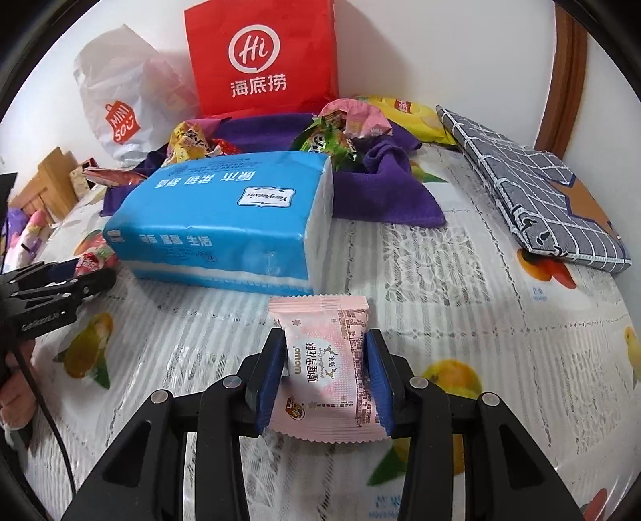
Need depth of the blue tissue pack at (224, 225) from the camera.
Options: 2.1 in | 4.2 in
4.2 in
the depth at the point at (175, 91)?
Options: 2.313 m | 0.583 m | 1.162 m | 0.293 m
0.293 m
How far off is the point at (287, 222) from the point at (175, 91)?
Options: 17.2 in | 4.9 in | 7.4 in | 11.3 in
17.2 in
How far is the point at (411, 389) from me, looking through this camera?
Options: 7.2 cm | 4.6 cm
7.2 cm
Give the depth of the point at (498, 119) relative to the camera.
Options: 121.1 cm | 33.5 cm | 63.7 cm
33.5 cm
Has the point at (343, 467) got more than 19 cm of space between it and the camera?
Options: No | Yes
No
